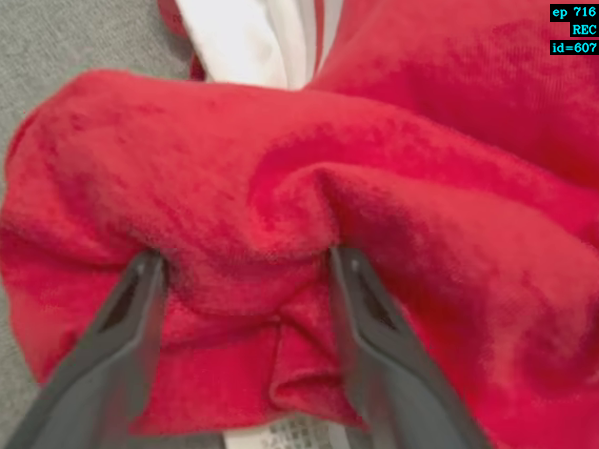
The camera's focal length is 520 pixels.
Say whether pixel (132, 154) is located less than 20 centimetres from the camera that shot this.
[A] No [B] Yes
[B] Yes

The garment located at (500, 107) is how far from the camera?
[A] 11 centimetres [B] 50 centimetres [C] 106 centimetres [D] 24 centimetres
[A] 11 centimetres

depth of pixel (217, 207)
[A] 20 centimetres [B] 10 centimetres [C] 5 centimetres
[B] 10 centimetres

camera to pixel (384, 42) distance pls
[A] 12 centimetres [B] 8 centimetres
[A] 12 centimetres

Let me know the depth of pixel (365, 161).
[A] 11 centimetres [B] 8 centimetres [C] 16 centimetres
[A] 11 centimetres

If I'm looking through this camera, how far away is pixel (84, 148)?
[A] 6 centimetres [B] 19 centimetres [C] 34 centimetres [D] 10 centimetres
[D] 10 centimetres

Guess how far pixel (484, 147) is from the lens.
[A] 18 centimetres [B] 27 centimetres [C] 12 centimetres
[C] 12 centimetres

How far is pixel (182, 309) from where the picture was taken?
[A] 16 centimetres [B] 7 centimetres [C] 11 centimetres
[C] 11 centimetres

